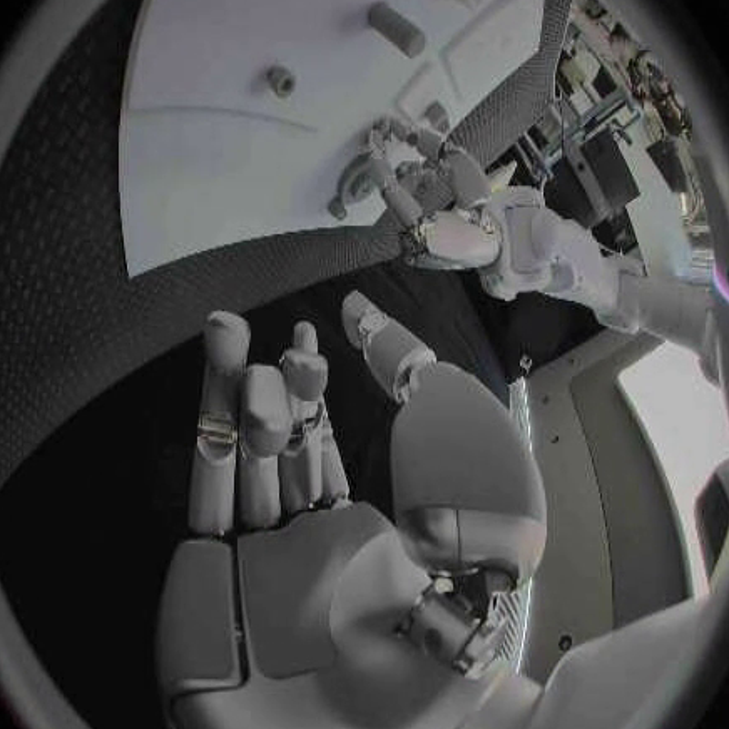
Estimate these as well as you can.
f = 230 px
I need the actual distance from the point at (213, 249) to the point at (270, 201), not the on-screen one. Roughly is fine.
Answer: 7cm
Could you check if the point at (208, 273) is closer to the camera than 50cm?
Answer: yes
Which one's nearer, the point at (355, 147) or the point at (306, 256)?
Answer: the point at (355, 147)
